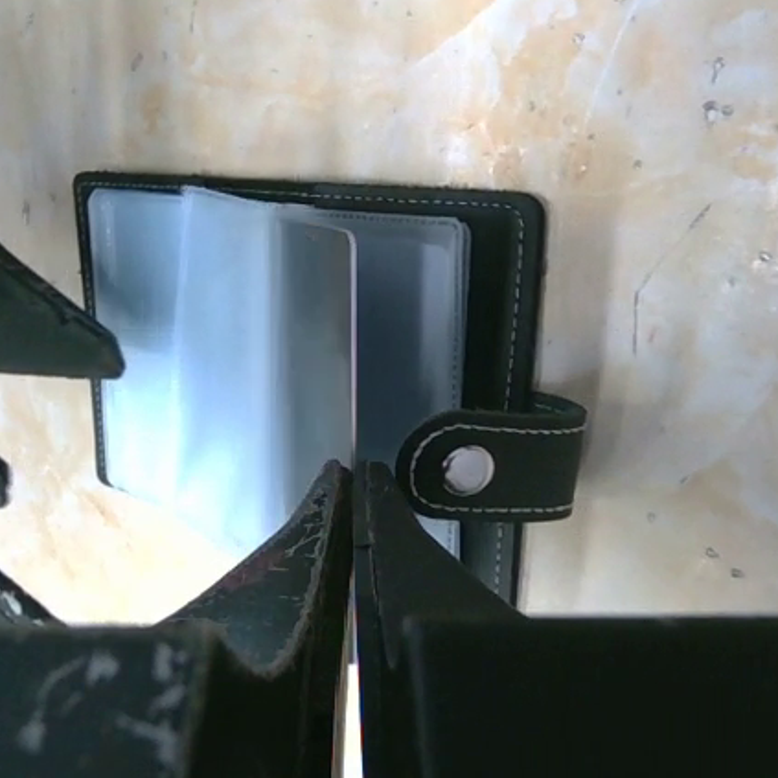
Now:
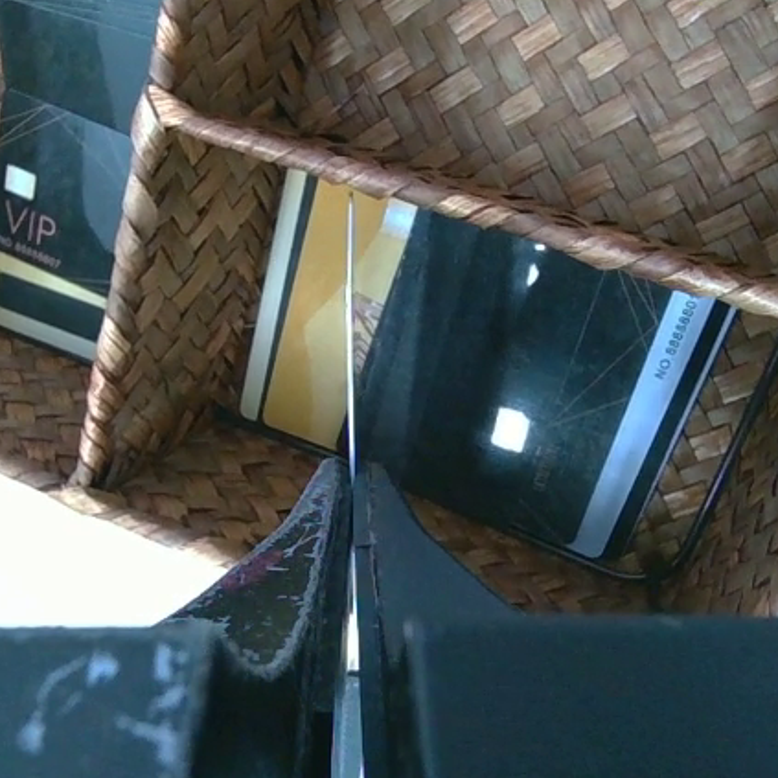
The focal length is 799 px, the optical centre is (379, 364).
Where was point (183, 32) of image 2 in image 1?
out of view
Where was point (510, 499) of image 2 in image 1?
out of view
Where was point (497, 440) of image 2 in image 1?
out of view
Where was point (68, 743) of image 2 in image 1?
on the gripper
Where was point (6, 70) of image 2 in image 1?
out of view
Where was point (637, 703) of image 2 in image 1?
on the gripper
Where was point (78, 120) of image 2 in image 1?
out of view
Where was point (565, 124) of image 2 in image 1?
out of view
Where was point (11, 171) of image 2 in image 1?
out of view
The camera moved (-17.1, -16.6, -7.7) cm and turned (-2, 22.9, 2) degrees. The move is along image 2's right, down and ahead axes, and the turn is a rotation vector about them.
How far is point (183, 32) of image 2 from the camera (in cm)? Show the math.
In image 1: out of view, so can't triangulate
Depth by eye ≈ 16.3 cm
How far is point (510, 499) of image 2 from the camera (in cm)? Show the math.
In image 1: out of view, so can't triangulate
Depth by eye ≈ 23.8 cm
